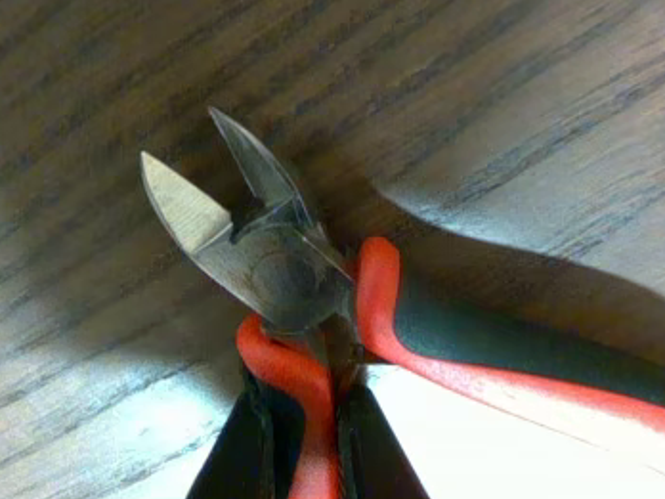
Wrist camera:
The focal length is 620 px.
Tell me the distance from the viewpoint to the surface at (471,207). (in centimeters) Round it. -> 8
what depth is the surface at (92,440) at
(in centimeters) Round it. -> 10
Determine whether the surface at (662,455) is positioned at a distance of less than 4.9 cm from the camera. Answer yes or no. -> no
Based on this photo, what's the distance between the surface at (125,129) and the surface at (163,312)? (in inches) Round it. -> 1
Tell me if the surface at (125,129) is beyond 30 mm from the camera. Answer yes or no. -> yes
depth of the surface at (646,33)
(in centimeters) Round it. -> 7
